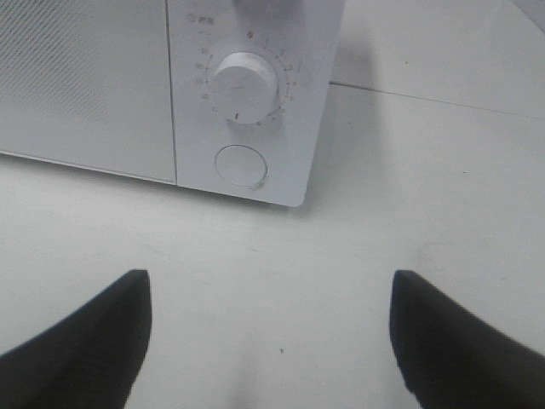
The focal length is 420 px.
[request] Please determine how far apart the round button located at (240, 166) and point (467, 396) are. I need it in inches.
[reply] Around 8.7 in.
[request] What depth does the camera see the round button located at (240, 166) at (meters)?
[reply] Around 0.288 m.
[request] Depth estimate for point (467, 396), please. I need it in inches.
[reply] Around 3.2 in.
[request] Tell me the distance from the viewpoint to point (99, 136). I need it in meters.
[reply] Around 0.291 m.
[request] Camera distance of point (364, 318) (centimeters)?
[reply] Around 26.1 cm.
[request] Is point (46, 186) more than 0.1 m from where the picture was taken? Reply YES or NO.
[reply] YES.
